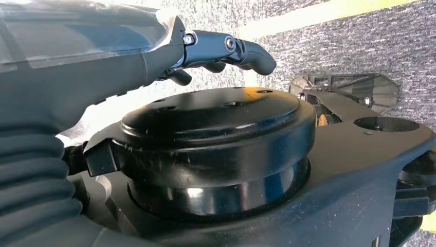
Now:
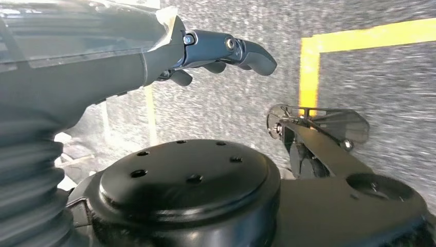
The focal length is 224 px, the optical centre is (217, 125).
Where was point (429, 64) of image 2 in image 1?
out of view
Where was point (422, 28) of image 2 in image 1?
out of view
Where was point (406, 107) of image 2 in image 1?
out of view
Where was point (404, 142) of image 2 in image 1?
out of view
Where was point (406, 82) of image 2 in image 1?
out of view
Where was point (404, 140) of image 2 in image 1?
out of view
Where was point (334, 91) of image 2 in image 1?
[356, 56]
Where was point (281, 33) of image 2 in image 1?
out of view
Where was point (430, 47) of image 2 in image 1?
out of view
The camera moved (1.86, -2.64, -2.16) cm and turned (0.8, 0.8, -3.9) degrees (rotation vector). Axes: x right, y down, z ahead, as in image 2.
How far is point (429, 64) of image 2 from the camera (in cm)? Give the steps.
Match in image 1: out of view, so can't triangulate
Estimated depth: about 24.7 cm
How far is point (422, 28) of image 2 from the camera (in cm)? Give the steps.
Match in image 1: out of view, so can't triangulate
Estimated depth: about 24.5 cm
